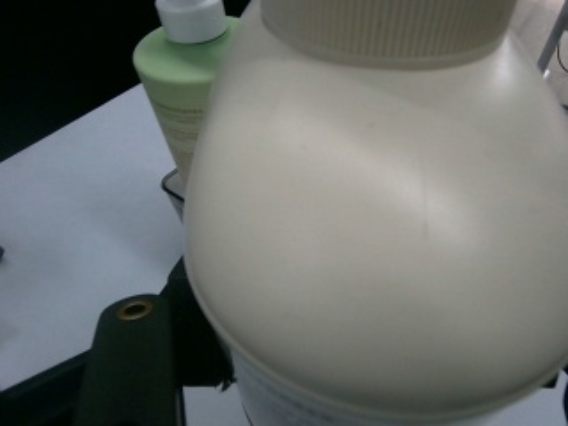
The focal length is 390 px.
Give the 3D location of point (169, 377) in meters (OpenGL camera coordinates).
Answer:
(-0.018, -0.027, -0.064)

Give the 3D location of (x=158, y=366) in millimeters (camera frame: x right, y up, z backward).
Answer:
(-21, -26, -66)

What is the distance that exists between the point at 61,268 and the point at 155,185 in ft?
0.389

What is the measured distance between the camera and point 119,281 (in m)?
0.353

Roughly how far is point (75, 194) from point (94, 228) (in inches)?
2.33

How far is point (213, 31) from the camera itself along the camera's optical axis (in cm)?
21.8

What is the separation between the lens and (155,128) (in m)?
0.488

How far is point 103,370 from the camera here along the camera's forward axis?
0.066m

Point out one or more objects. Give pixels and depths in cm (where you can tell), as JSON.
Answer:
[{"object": "green bottle", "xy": [174, 91], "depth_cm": 21.8}, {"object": "cream bottle", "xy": [396, 220]}]

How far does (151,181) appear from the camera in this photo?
429 millimetres

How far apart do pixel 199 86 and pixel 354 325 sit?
7.38 inches

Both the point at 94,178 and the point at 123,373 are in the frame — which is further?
the point at 94,178

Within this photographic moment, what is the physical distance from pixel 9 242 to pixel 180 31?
0.302m

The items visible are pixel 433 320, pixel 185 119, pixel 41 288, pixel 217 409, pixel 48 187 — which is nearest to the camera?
pixel 433 320

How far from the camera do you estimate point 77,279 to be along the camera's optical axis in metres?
0.359

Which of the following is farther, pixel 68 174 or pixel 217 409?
pixel 68 174

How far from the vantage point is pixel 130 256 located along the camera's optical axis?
369mm

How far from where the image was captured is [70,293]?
350 millimetres
